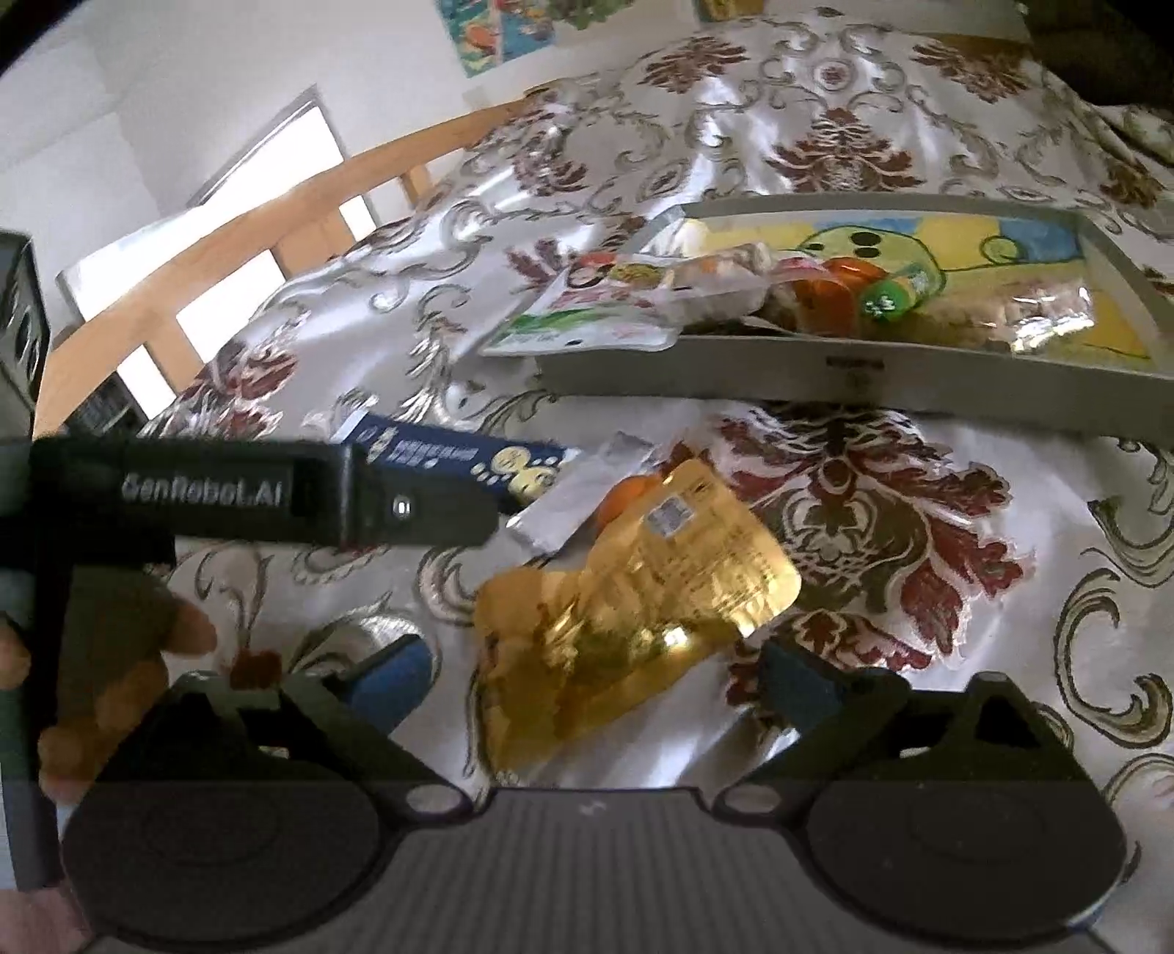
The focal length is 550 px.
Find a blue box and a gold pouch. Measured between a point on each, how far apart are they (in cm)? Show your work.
Blue box: at (469, 461), depth ≈ 24.4 cm
Gold pouch: at (624, 610), depth ≈ 15.7 cm
Difference across the image ≈ 8.3 cm
Depth difference = 24.4 - 15.7 = 8.7 cm
Straight-line distance = √(difference across the image² + depth difference²) = √(8.3² + 8.7²) = 12.0 cm
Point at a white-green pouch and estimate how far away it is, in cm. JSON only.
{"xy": [587, 322], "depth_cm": 25.6}
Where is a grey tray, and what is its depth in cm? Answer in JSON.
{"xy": [844, 373], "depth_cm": 20.4}
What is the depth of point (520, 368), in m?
0.31
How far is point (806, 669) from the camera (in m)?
0.10
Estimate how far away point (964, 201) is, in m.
0.29
